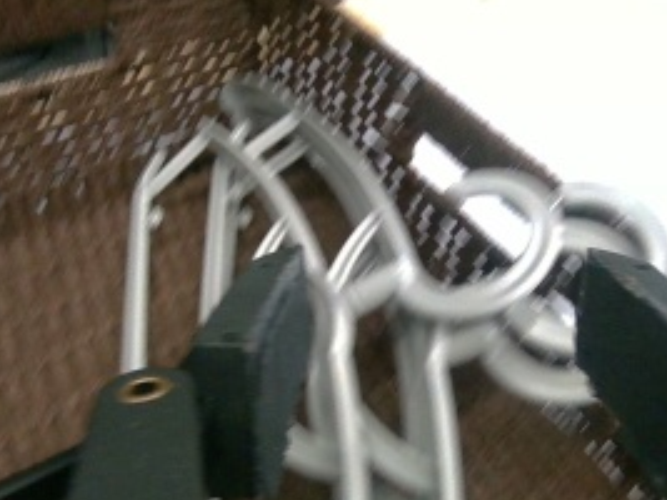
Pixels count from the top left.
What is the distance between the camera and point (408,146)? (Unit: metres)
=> 0.266
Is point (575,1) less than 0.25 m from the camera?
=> no
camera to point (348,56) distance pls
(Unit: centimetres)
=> 27.5
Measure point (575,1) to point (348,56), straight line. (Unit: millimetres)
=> 428
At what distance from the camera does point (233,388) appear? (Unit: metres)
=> 0.073
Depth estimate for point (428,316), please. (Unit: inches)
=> 7.8
